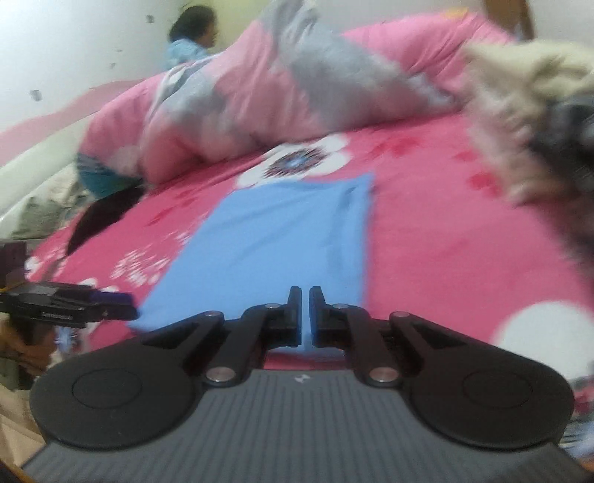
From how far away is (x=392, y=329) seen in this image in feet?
0.27

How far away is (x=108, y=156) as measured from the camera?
64.0 cm

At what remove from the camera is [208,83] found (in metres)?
0.56

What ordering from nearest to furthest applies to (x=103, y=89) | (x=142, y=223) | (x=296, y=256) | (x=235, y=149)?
(x=296, y=256)
(x=142, y=223)
(x=235, y=149)
(x=103, y=89)

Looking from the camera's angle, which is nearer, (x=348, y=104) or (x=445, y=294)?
(x=445, y=294)

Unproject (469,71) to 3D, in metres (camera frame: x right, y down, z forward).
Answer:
(0.256, -0.240, 0.315)

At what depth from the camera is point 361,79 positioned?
0.52 metres

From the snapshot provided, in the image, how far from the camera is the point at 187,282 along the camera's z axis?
0.981ft

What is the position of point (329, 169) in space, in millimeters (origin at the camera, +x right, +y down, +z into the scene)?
(51, -106, 489)

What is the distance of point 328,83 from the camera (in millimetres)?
558

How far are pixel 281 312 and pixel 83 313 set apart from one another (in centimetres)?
24.9

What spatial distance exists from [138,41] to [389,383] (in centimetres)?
240.3

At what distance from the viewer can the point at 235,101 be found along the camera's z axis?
57.3 centimetres

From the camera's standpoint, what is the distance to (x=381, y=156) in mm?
477

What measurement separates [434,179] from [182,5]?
279.3 centimetres

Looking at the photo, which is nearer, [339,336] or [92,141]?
[339,336]

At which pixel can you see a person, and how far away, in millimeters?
(193, 37), 919 millimeters

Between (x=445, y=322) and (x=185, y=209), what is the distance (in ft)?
1.66
